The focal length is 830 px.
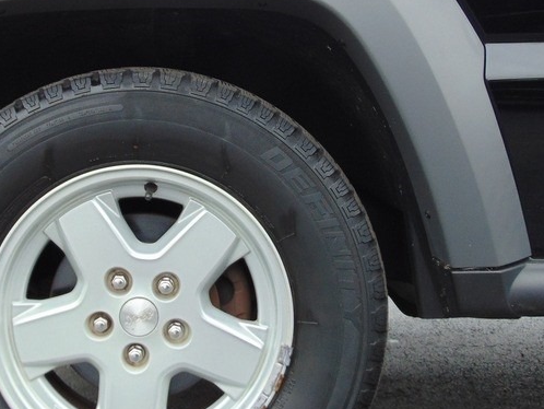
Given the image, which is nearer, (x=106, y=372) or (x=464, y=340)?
(x=106, y=372)

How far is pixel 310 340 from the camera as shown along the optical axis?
1677 mm

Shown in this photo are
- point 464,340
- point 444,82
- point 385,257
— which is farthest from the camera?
point 464,340

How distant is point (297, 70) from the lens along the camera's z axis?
6.42ft

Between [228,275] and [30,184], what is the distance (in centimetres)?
47

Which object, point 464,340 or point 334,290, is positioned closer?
point 334,290

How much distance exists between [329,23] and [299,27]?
0.12 m

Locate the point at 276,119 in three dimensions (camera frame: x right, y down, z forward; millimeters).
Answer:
(9, -172, 1670)

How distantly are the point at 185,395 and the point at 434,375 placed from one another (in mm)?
1229

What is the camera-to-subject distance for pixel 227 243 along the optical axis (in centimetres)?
169

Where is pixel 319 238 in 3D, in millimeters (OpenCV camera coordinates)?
(92, 66, 1641)

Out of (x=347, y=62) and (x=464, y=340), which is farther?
(x=464, y=340)

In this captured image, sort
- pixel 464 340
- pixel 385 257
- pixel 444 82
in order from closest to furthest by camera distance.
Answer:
pixel 444 82 → pixel 385 257 → pixel 464 340

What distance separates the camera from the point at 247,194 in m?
1.65

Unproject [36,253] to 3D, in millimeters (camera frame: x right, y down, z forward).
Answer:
(-491, 101, 1698)

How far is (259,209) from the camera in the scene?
5.43 feet

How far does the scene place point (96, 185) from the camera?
5.50 feet

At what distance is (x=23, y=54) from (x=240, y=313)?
2.53 ft

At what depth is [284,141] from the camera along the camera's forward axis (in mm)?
1649

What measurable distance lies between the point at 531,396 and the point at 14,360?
5.77ft

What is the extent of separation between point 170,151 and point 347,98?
42cm

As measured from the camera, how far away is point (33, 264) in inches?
67.2

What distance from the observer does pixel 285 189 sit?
1.64 meters
